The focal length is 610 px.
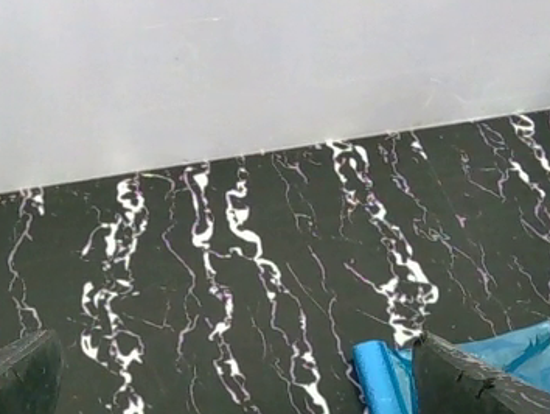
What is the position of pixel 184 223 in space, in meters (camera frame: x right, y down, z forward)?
(-0.091, 0.017, 0.603)

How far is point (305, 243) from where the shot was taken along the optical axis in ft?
1.961

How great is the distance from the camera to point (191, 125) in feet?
2.016

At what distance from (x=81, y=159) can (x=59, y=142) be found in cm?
3.1

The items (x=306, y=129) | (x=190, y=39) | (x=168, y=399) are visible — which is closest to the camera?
(x=168, y=399)

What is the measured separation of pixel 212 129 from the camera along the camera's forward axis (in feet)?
2.059

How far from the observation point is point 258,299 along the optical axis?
21.81 inches

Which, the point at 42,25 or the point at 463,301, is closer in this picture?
the point at 42,25

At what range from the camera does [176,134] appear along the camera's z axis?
61.8 cm

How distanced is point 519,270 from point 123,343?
382 mm

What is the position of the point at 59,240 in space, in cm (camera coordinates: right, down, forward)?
(-21.1, 3.3, 58.1)

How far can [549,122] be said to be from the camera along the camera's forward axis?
2.392 feet

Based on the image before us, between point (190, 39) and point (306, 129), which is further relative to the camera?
point (306, 129)

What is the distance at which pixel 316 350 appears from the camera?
0.526 metres

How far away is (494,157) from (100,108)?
16.66 inches

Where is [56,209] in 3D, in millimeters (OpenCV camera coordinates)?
(-221, 2, 604)

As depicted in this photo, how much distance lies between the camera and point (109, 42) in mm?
519

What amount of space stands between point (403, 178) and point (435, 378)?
21.41 inches

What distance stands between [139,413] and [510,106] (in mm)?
534

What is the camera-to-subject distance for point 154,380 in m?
0.497

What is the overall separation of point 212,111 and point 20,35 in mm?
189

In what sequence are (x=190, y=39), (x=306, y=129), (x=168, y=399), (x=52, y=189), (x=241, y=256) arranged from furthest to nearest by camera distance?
(x=306, y=129)
(x=52, y=189)
(x=241, y=256)
(x=190, y=39)
(x=168, y=399)

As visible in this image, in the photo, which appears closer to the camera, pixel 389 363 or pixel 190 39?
pixel 389 363
